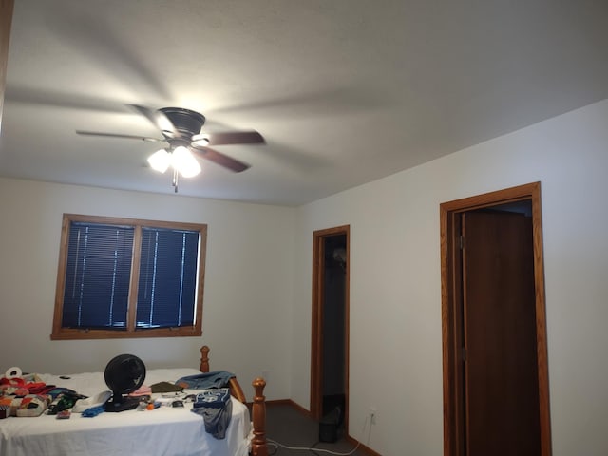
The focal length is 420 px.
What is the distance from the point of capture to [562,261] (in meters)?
2.34

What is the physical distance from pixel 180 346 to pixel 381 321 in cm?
253

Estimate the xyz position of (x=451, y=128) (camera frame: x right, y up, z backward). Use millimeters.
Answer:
(942, 633, -2678)

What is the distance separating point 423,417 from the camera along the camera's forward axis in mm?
3271

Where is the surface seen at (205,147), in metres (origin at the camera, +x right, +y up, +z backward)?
(-0.63, 0.52, -2.71)

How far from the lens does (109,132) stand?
2920mm

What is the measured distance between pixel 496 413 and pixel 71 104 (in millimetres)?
3538

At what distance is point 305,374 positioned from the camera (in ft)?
17.0

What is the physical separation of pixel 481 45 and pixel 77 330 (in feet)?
15.4

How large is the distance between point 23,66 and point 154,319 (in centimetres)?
352

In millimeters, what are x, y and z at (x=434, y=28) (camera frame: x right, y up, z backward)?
(510, 777, -1641)

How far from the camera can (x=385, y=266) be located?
12.8 ft

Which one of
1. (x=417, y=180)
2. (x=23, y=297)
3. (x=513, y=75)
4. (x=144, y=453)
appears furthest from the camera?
(x=23, y=297)

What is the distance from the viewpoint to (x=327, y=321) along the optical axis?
5305mm

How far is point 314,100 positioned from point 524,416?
2.83 m

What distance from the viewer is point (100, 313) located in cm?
473

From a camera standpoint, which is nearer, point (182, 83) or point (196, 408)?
point (182, 83)

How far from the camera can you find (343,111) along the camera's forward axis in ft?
8.07

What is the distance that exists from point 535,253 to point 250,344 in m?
3.80

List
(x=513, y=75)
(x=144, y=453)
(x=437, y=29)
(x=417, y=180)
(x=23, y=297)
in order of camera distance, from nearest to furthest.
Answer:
(x=437, y=29) → (x=513, y=75) → (x=144, y=453) → (x=417, y=180) → (x=23, y=297)

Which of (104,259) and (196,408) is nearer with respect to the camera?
(196,408)

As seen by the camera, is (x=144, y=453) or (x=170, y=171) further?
(x=170, y=171)

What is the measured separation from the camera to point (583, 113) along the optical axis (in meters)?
2.32
